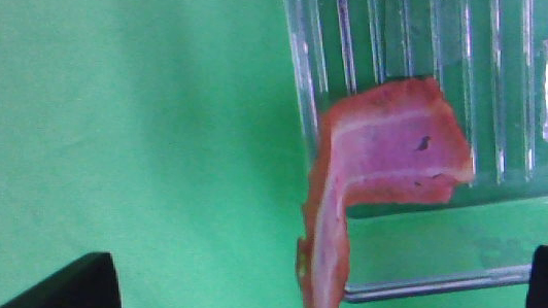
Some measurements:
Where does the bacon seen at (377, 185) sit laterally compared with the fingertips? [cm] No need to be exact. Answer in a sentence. Measured left/right from the fingertips, the bacon seen at (377, 185) sits 2 centimetres right.
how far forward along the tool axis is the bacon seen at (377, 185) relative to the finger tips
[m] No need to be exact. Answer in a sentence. Looking down the gripper's axis, the fingertips are behind the bacon seen at (377, 185) by 0.08 metres.
